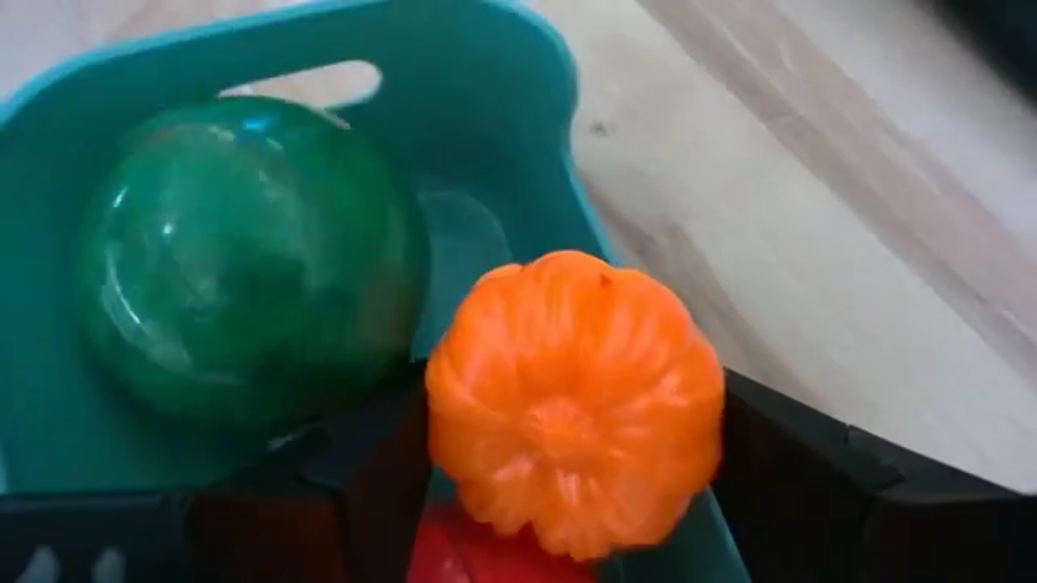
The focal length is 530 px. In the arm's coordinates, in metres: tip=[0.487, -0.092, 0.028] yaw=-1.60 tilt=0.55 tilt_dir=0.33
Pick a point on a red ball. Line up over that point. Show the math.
Red ball: at (488, 556)
Spot straight below the gripper: (571, 387)
Offset right in the picture ≈ -0.012 m
Offset up in the picture ≈ -0.029 m
Picture right, in the arm's axes = (cos(yaw), sin(yaw)) = (cos(-1.60), sin(-1.60)) = (-0.029, -1.000)
Picture up, in the arm's axes = (-sin(yaw), cos(yaw)) = (1.000, -0.029)
Move = offset right * picture right + offset up * picture up = -0.012 * (-0.029, -1.000) + (-0.029) * (1.000, -0.029) = (-0.029, 0.013) m
Target = tip + move = (0.487, -0.092) + (-0.029, 0.013) = (0.458, -0.079) m
Distance to move = sqrt((-0.029)^2 + 0.013^2) = 0.032 m
Lined up already (within 0.02 m)? 0.032 >= 0.02, so no
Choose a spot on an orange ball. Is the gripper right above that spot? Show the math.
Orange ball: at (576, 397)
Spot straight below the gripper: (571, 387)
Offset right in the picture ≈ 0.005 m
Offset up in the picture ≈ -0.002 m
Picture right, in the arm's axes = (cos(yaw), sin(yaw)) = (cos(-1.60), sin(-1.60)) = (-0.029, -1.000)
Picture up, in the arm's axes = (-sin(yaw), cos(yaw)) = (1.000, -0.029)
Move = offset right * picture right + offset up * picture up = 0.005 * (-0.029, -1.000) + (-0.002) * (1.000, -0.029) = (-0.002, -0.005) m
Target = tip + move = (0.487, -0.092) + (-0.002, -0.005) = (0.485, -0.097) m
Distance to move = sqrt((-0.002)^2 + (-0.005)^2) = 0.005 m
Lined up (within 0.02 m)? 0.005 < 0.02, so yes
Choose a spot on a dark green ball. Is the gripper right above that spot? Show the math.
Dark green ball: at (245, 261)
Spot straight below the gripper: (571, 387)
Offset right in the picture ≈ -0.046 m
Offset up in the picture ≈ 0.020 m
Picture right, in the arm's axes = (cos(yaw), sin(yaw)) = (cos(-1.60), sin(-1.60)) = (-0.029, -1.000)
Picture up, in the arm's axes = (-sin(yaw), cos(yaw)) = (1.000, -0.029)
Move = offset right * picture right + offset up * picture up = -0.046 * (-0.029, -1.000) + 0.020 * (1.000, -0.029) = (0.021, 0.045) m
Target = tip + move = (0.487, -0.092) + (0.021, 0.045) = (0.508, -0.047) m
Distance to move = sqrt(0.021^2 + 0.045^2) = 0.050 m
Lined up (within 0.02 m)? 0.050 >= 0.02, so no
